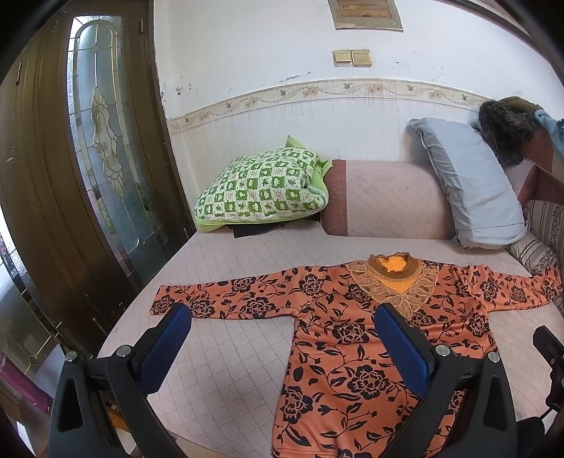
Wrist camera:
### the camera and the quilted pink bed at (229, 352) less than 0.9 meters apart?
yes

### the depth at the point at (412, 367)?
64 millimeters

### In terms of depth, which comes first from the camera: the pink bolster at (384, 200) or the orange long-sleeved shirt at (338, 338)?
the orange long-sleeved shirt

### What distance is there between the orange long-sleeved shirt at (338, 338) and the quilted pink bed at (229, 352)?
227 millimeters

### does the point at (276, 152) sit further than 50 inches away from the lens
no

